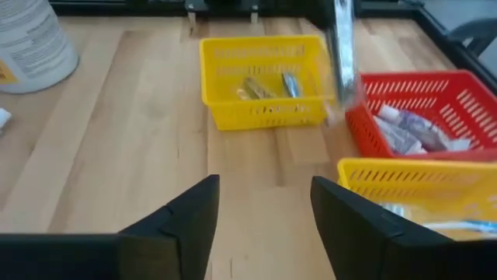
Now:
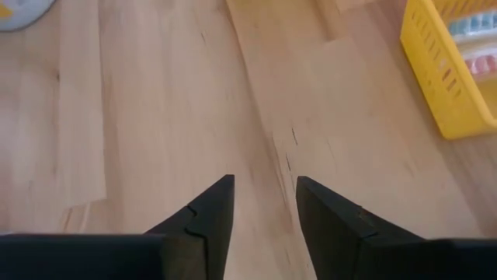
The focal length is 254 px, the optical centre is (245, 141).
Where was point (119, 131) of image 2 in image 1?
[69, 219]
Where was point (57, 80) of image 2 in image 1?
[30, 149]
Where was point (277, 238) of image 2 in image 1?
out of view
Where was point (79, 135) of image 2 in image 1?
[26, 214]
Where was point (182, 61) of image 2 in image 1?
[153, 168]
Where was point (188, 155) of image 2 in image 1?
hidden
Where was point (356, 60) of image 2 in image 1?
[298, 209]
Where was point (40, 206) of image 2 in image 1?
out of view
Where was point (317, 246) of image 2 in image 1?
on the gripper
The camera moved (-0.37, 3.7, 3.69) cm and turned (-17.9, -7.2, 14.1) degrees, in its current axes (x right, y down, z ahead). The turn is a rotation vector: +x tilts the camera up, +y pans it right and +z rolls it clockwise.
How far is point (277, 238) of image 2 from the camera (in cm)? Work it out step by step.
In image 1: out of view, so can't triangulate
Estimated depth ≈ 17.2 cm
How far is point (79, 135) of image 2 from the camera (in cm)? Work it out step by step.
In image 1: (26, 214)
Lens distortion: small
Without the rotation = (26, 214) rotated by (17.9, 7.2, -14.1) degrees = (99, 171)
Parallax in y = 171 − 135 = 36 px
Pixels from centre = 171 − 141 = 30 px
Depth = (focal length × move down − pixels from centre × move ahead) ÷ parallax = (254 × 3.7 − 30 × 3.69) ÷ 36 = (939.8 − 110.7) ÷ 36 = 829.1 ÷ 36 = 23.0 cm
